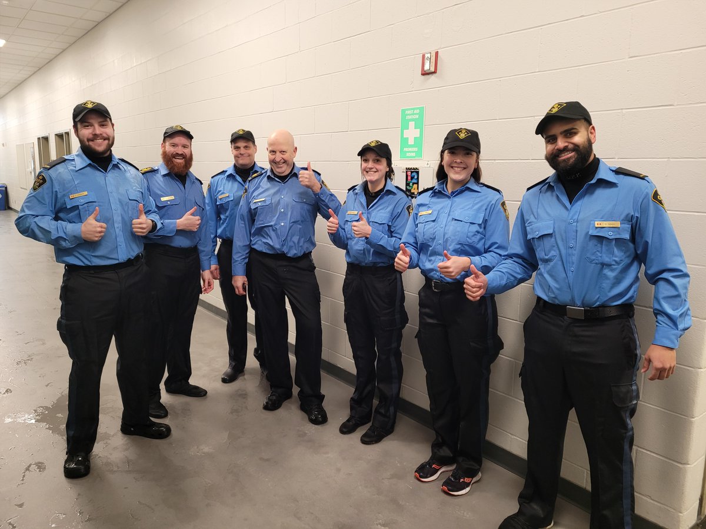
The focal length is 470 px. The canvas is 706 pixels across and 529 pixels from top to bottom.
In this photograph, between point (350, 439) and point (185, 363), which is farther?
point (185, 363)

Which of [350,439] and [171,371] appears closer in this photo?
[350,439]

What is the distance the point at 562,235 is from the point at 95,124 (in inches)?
89.6

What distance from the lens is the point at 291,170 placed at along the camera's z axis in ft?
10.1

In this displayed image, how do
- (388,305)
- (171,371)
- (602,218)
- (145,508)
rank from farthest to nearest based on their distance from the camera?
(171,371) → (388,305) → (145,508) → (602,218)

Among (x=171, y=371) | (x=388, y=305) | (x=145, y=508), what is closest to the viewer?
(x=145, y=508)

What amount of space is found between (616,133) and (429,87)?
3.61 feet

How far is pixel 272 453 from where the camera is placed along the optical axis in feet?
8.65

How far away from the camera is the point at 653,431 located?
1.97m

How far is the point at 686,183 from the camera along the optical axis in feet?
5.93

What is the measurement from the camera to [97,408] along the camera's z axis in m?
2.52

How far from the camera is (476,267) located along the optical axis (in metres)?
2.17

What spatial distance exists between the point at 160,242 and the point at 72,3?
535 cm

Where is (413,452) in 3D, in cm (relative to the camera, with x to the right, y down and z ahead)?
(34, 106, 268)

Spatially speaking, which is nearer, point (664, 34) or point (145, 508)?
point (664, 34)

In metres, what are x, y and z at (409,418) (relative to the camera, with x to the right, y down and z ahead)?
(0.37, 1.00, 3.08)

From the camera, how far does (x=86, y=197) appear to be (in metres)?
2.38

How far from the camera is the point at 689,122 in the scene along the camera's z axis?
178 centimetres

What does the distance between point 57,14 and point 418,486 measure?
26.1ft

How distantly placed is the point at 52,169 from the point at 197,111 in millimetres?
2856

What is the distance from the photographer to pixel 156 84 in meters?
5.69

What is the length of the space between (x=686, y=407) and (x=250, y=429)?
223 centimetres

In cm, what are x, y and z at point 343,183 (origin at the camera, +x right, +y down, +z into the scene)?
(-7, -58, 341)
